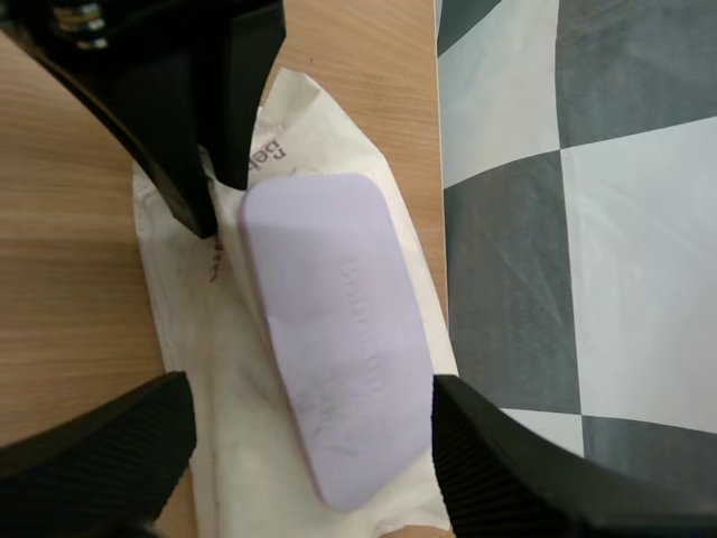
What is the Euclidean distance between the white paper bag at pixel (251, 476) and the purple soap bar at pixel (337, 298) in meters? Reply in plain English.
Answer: Taking depth into account, the white paper bag at pixel (251, 476) and the purple soap bar at pixel (337, 298) are 0.06 meters apart.
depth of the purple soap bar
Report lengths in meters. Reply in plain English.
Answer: In camera coordinates, the purple soap bar has a depth of 0.15 meters.
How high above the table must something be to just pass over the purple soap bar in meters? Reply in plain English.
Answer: Measured up from the table, the highest point of the purple soap bar is at 0.08 meters.
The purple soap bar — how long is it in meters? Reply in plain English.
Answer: The estimate for the length of the purple soap bar is 0.12 meters.
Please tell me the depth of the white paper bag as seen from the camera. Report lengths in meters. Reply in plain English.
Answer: Relative to the camera, the white paper bag sits at a depth of 0.14 meters.
